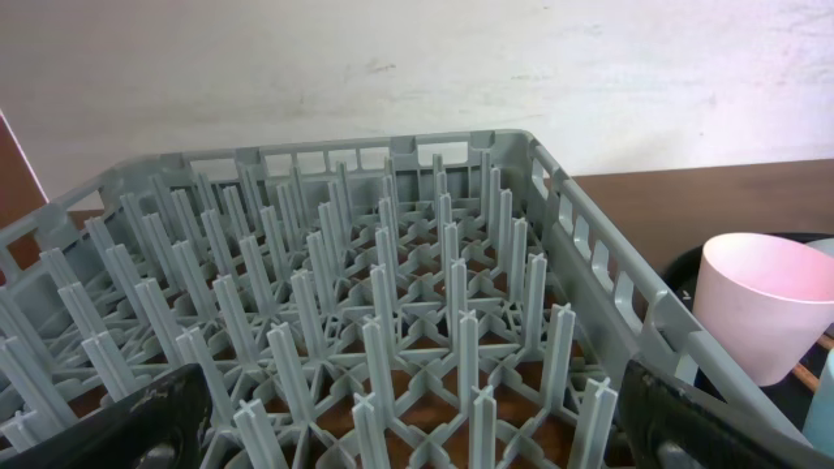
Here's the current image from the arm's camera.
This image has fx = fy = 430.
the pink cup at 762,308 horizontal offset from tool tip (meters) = right 0.203
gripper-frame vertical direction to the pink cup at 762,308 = down
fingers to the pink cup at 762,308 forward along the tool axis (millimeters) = 132
